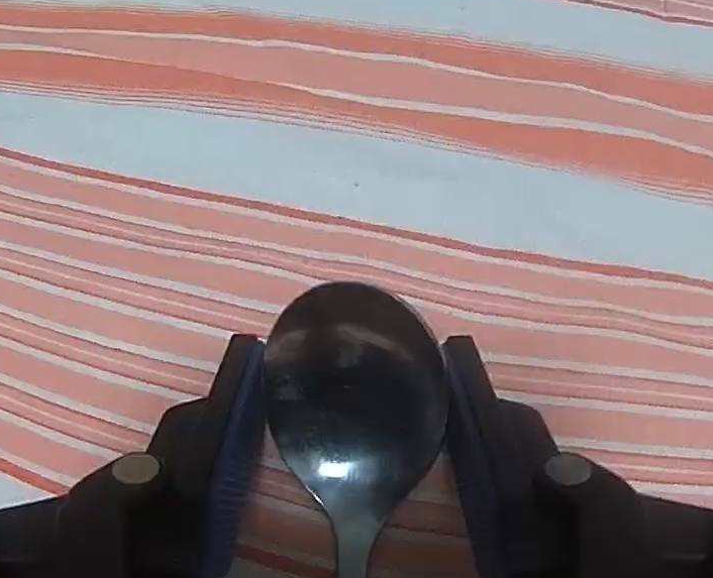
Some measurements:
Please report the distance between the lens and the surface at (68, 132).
6.6 inches
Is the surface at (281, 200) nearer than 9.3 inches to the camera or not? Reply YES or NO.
YES
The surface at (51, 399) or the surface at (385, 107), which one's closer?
The surface at (51, 399)
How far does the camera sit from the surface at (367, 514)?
4.1 inches
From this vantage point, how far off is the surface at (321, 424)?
4.0 inches
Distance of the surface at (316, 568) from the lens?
4.4 inches
